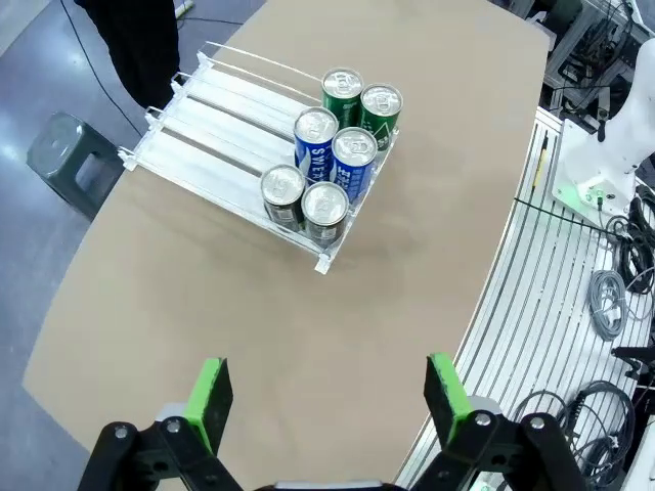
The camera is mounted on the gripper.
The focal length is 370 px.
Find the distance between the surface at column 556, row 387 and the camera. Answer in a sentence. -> The camera sees the surface at column 556, row 387 at a depth of 60.8 centimeters.
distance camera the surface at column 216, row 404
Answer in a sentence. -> The distance between the lens and the surface at column 216, row 404 is 12.2 centimeters.
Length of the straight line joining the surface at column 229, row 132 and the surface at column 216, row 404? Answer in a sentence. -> The direct distance between the surface at column 229, row 132 and the surface at column 216, row 404 works out to 51.4 centimeters.
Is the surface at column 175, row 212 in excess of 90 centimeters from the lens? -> No.
